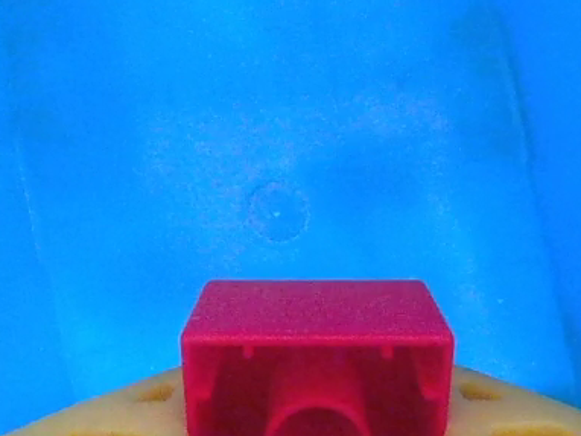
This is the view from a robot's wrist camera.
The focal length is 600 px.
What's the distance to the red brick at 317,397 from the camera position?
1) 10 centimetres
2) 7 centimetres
2)
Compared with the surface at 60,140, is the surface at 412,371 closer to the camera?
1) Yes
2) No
1)
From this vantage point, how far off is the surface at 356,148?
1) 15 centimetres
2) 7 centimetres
1)
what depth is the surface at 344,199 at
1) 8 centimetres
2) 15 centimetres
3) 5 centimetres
2)
